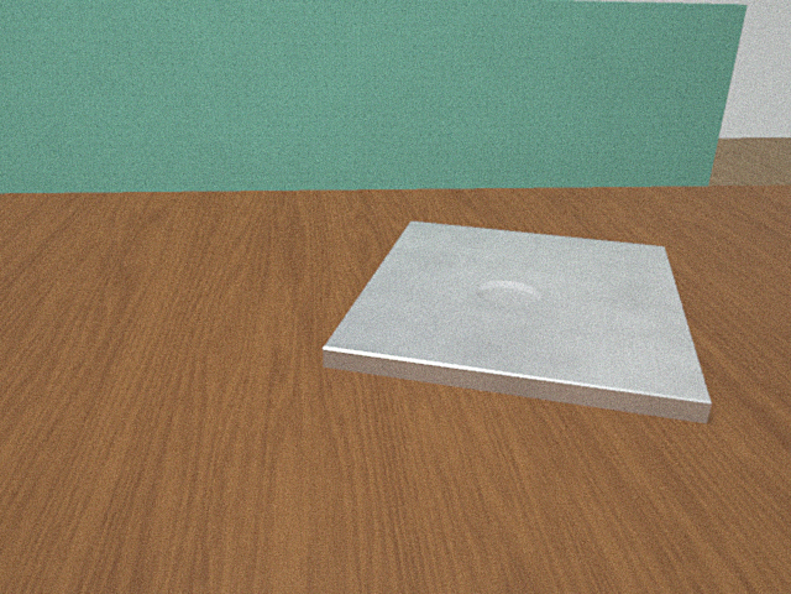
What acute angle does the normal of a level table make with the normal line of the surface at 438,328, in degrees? 0
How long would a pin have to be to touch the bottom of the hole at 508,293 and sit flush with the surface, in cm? 0.3
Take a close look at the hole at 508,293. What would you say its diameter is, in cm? 2.8
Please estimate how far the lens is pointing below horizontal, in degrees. 25
